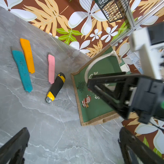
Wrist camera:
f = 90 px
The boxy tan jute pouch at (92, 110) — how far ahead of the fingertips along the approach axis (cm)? 22 centimetres.
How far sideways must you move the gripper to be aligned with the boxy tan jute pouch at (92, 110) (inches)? Right 3 inches.
